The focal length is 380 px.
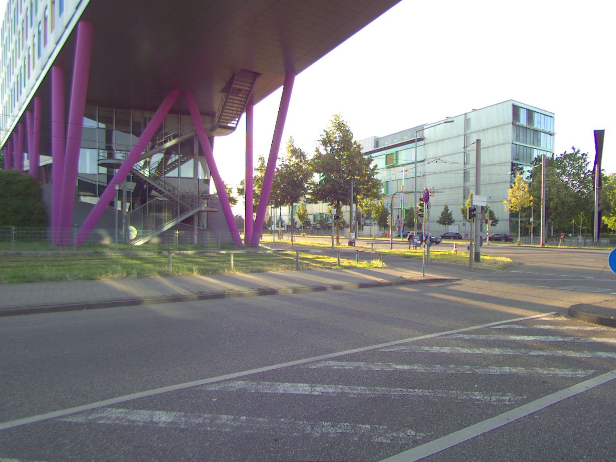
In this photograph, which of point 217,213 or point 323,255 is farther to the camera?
point 217,213

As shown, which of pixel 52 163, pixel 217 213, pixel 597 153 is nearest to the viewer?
pixel 52 163

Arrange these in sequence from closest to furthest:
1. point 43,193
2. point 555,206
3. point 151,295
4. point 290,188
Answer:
point 151,295 < point 43,193 < point 290,188 < point 555,206

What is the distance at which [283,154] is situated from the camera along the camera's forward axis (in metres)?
50.0

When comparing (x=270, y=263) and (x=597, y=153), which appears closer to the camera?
(x=270, y=263)

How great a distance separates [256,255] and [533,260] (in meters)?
15.1

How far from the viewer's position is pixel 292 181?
5128cm

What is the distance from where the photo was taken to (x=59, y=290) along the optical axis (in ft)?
29.5

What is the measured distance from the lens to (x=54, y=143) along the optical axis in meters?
25.9

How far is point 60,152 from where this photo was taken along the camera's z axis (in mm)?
26235

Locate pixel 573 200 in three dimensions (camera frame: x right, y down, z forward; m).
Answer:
(45.18, -5.02, 63.64)

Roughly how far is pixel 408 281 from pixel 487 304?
468 centimetres

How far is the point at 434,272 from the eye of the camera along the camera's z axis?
1488 cm

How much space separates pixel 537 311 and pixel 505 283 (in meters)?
4.92

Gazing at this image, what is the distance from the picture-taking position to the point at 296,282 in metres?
11.2

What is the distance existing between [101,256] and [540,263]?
22356mm

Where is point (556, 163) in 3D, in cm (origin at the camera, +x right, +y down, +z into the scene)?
(4398, -1148, 6611)

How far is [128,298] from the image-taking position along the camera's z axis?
27.8 ft

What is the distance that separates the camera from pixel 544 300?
8.60m

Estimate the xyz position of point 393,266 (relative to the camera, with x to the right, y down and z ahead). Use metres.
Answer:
(3.83, 1.52, 16.84)

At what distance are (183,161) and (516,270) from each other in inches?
1394

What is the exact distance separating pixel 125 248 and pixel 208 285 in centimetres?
1480

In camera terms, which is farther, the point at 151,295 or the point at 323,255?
the point at 323,255
